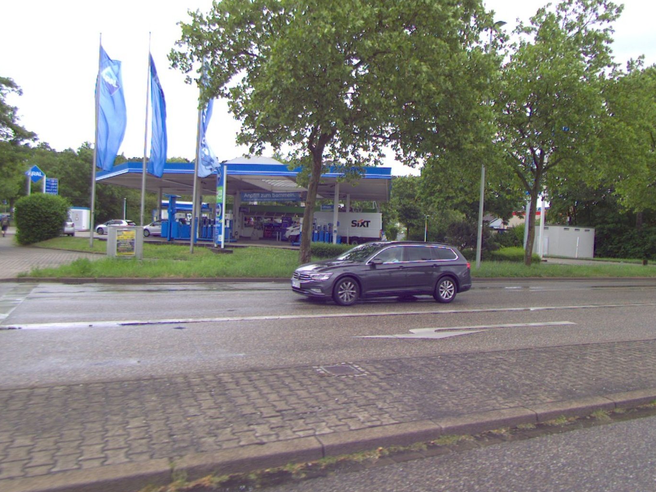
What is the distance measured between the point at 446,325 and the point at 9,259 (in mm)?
15366

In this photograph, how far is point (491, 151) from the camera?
16439 millimetres

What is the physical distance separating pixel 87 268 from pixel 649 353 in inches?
534

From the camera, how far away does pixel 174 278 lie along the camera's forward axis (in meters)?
14.4

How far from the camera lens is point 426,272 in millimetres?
11581

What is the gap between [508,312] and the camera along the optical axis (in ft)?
32.2

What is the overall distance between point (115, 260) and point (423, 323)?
10.7 metres

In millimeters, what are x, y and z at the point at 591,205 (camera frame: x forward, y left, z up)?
(44258, -24130, 3549)

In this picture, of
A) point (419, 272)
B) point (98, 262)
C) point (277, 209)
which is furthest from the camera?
point (277, 209)

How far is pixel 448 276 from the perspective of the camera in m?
11.9

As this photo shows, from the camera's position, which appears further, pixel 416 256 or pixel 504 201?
pixel 504 201

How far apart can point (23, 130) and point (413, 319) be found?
21.4 metres

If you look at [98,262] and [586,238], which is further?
[586,238]

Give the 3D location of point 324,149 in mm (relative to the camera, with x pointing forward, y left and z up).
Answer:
(21995, 176, 4340)

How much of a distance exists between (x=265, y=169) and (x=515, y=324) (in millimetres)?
24259

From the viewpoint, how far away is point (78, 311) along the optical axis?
7788 mm

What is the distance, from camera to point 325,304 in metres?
9.74

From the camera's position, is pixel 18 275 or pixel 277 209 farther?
pixel 277 209

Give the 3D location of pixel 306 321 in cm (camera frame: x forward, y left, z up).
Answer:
(773, 37, -120)

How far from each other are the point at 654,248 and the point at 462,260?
133 feet

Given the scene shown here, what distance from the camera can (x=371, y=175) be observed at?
31763 mm

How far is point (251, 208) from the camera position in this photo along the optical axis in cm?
5210

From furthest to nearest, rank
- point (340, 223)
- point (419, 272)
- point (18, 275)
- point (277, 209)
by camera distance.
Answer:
point (277, 209)
point (340, 223)
point (18, 275)
point (419, 272)
